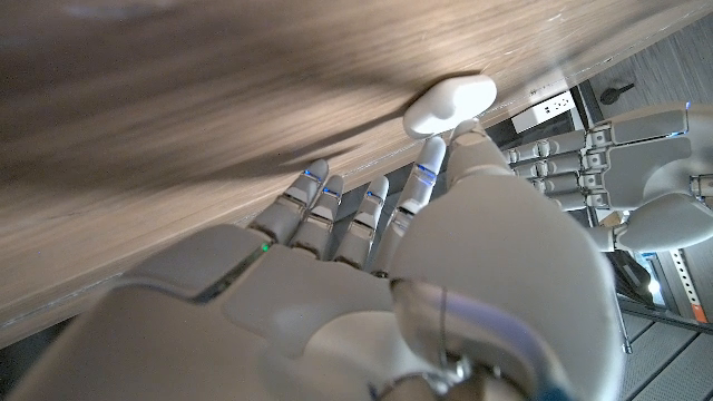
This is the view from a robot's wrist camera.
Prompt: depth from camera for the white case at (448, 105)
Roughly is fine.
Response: 5 inches

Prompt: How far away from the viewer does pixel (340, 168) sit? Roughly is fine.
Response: 11 inches

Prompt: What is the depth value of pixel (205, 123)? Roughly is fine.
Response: 3 inches

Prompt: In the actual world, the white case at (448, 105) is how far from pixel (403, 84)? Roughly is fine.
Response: 1 inch

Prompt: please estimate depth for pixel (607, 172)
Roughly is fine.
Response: 10 inches

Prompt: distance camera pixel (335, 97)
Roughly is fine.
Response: 4 inches

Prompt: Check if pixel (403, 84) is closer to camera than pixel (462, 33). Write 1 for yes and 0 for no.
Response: 0

